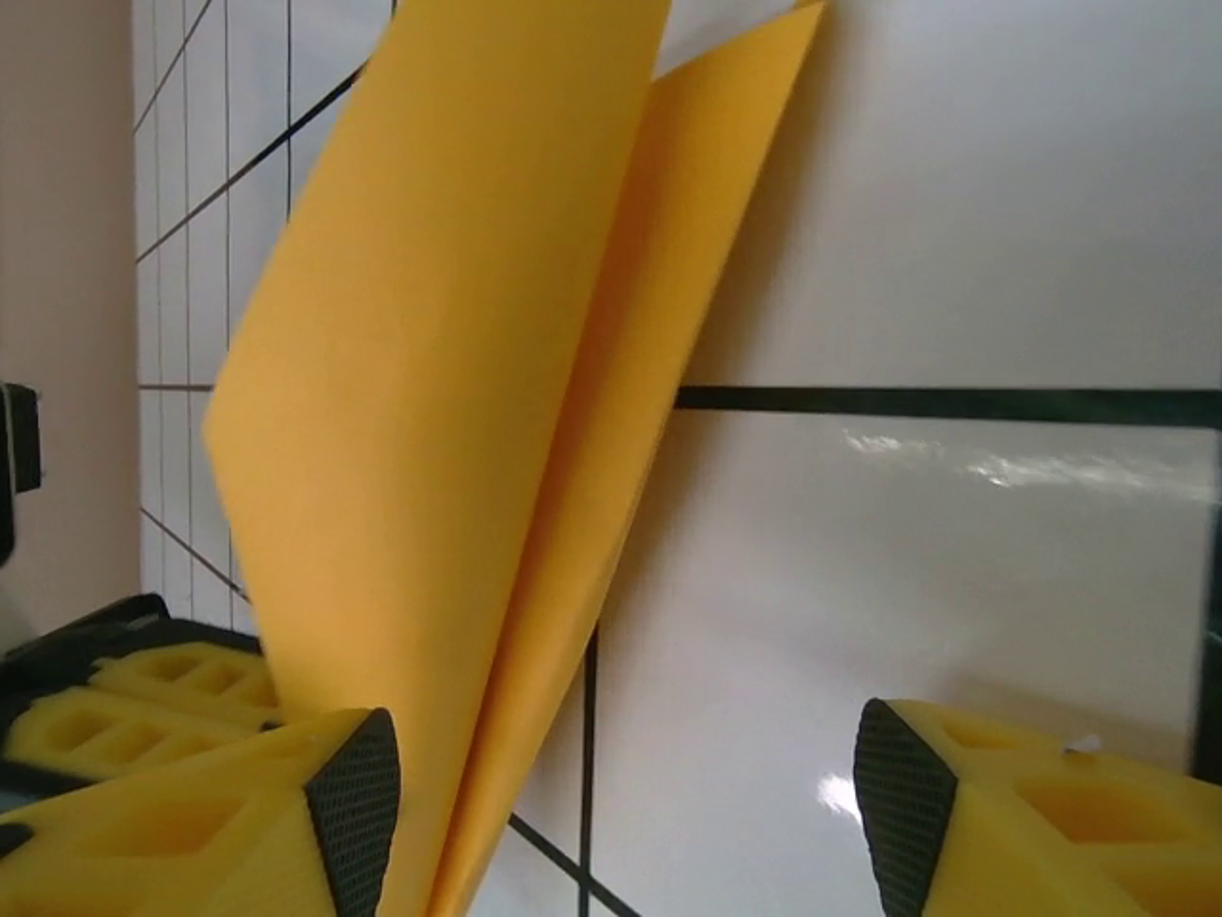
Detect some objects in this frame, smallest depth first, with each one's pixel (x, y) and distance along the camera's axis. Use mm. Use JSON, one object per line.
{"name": "yellow folded paper", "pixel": [380, 421], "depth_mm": 113}
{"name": "yellow folded paper", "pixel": [701, 148], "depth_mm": 115}

